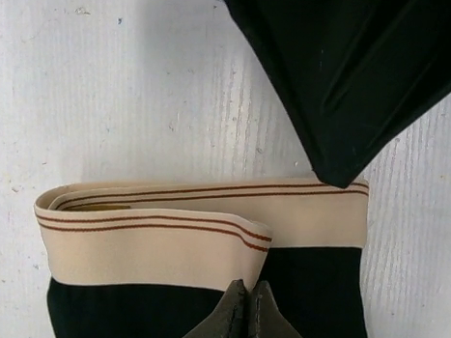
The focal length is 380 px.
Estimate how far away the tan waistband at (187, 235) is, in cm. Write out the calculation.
Physical size ≈ 14.8 cm
Edge pixels: (44, 238), (365, 232)
Size in pixels = √((365 - 44)² + (238 - 232)²) = 321 px
Distance from the camera = focal length × physical size / size in pixels = 380 × 14.8 / 321 = 17.5 cm
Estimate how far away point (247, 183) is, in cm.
18.8
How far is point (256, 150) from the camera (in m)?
0.190
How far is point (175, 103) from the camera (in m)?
0.189
